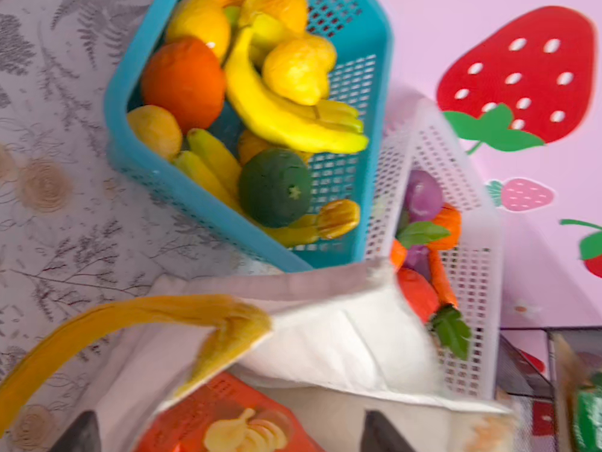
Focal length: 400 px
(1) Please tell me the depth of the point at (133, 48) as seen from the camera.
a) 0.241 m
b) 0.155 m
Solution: a)
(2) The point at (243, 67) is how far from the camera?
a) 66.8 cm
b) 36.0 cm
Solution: b)
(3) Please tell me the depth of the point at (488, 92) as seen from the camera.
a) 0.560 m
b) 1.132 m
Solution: a)
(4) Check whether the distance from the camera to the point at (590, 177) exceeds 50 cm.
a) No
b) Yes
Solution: b)
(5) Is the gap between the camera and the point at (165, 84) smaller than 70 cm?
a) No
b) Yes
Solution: b)
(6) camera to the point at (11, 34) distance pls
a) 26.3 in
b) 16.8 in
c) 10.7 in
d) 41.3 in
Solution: c)
